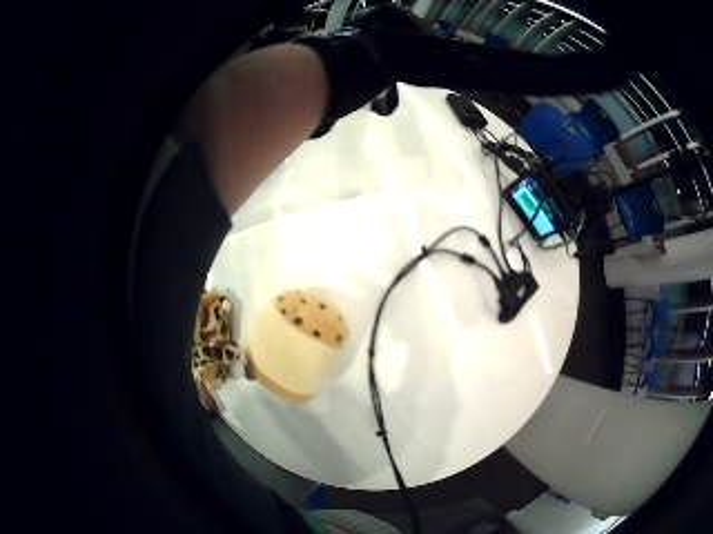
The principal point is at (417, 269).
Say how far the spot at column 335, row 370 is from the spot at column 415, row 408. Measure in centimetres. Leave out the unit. 13.2
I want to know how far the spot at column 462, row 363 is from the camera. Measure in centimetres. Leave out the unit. 25.2
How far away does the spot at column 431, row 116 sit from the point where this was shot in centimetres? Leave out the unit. 33.4
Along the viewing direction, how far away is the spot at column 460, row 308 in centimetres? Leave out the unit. 26.6
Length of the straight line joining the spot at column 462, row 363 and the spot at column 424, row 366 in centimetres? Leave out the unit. 6.0
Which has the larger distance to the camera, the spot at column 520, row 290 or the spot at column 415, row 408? spot at column 520, row 290
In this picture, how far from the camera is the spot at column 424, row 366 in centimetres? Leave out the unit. 24.0
